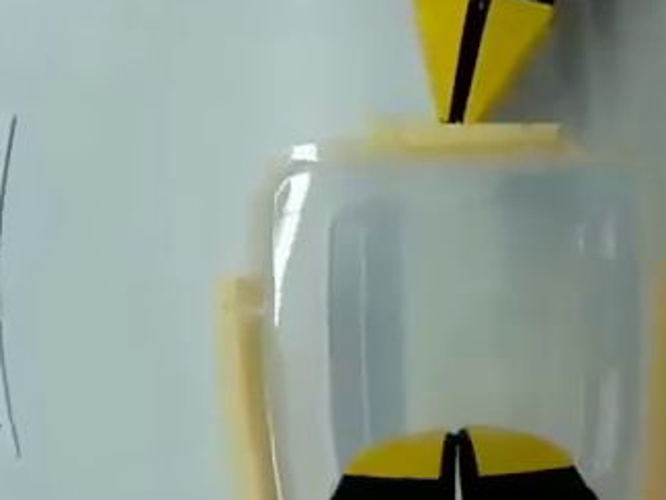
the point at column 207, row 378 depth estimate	8.9 inches
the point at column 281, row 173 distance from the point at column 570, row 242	5.8 inches
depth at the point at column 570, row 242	7.1 inches
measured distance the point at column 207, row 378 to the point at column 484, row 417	5.8 inches
